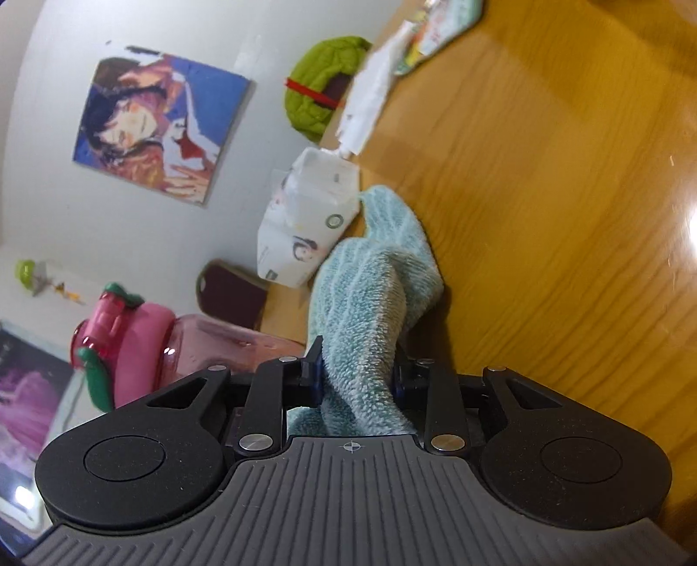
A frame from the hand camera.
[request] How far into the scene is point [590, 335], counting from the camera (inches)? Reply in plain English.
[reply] Point [590, 335] is at a depth of 4 inches.
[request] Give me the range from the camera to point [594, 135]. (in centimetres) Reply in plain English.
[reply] The distance from the camera to point [594, 135] is 10 centimetres.
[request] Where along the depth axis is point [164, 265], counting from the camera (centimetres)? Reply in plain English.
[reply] Point [164, 265] has a depth from the camera of 168 centimetres.
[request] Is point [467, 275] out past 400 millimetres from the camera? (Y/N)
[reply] N.
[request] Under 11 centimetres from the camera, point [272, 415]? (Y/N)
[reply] Y.
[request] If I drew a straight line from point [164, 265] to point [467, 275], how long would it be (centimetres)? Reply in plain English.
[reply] The Euclidean distance from point [164, 265] to point [467, 275] measures 193 centimetres.
